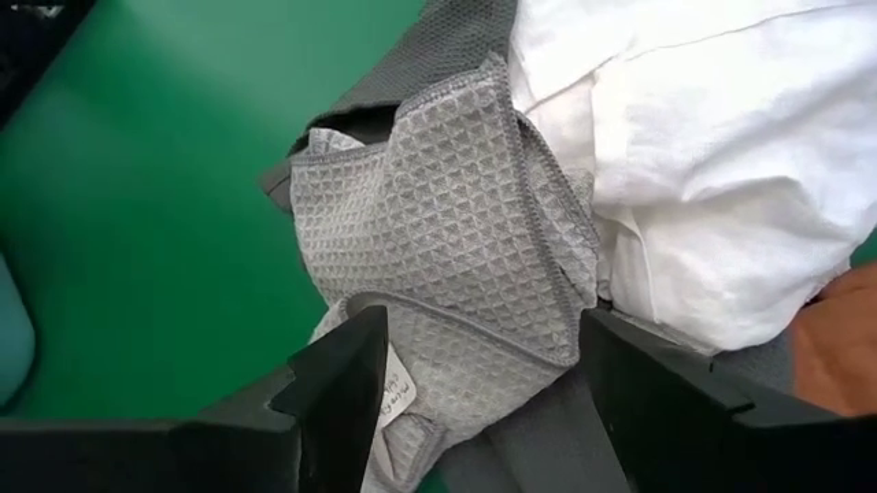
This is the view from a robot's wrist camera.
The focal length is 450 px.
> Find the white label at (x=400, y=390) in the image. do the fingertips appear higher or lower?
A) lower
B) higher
B)
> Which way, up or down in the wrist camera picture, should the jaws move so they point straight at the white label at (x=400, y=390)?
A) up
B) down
B)
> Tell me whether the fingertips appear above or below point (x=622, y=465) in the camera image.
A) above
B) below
A)
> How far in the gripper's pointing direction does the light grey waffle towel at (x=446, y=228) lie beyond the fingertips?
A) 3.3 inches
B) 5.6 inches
A)
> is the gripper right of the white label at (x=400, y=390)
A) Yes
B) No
A)
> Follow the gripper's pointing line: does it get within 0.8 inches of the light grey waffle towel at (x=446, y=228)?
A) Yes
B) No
A)
